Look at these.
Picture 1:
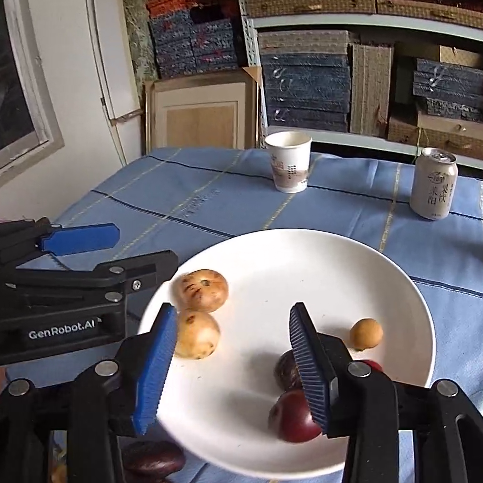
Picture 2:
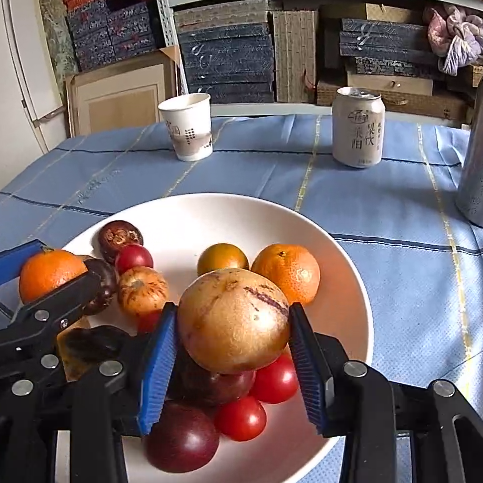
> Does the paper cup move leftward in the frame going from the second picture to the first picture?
no
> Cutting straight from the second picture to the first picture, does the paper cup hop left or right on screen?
right
